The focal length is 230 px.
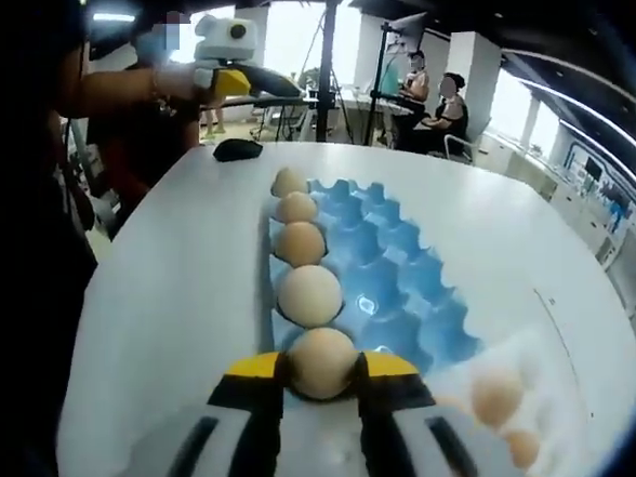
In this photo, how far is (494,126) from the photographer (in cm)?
344.9

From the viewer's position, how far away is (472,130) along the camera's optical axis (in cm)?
149.2

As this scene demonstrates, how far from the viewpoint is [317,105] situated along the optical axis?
2.025 ft

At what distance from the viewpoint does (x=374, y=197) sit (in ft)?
0.897

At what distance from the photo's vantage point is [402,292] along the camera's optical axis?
0.154 meters

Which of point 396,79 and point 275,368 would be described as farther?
point 396,79

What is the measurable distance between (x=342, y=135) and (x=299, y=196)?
2.523 meters

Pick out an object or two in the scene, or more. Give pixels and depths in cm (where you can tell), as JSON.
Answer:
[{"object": "blue egg tray", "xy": [399, 264], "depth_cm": 16.9}, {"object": "white tray", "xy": [544, 354]}]

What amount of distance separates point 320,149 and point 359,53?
13.413ft

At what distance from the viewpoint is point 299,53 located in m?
2.917

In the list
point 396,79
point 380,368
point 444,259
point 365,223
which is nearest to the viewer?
point 380,368

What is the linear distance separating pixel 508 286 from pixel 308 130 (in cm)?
197.1

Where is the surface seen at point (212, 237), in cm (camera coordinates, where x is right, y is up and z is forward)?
(-11.4, 0.2, 22.8)

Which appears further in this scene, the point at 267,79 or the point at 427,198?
the point at 427,198

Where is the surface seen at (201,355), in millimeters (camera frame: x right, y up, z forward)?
(-84, -83, 132)

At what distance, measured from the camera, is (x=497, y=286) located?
0.204m

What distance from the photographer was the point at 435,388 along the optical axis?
0.323 feet

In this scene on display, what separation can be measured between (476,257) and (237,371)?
0.287m
